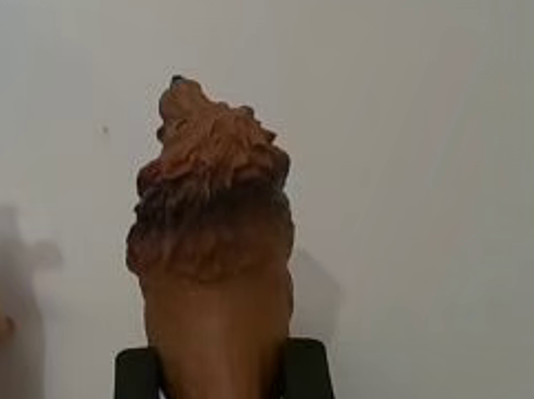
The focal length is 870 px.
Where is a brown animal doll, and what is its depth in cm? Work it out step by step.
Pixel: (210, 236)
Endpoints: (144, 313), (290, 313)
Size in pixels = 290 - 144 = 146 px
Physical size ≈ 2.7 cm
Distance = focal length × physical size / size in pixels = 870 × 2.7 / 146 = 16.1 cm
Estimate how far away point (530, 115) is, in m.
0.25
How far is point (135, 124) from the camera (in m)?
0.26
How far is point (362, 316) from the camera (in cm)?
21.9
